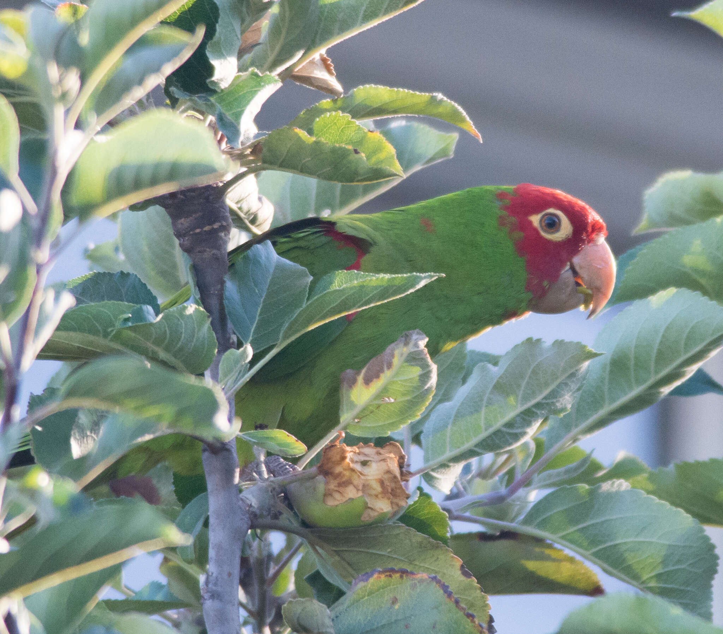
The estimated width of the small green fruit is 5 cm.
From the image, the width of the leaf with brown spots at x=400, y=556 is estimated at 5 cm.
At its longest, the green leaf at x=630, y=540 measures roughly 8 cm.
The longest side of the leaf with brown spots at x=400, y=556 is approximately 7 cm.
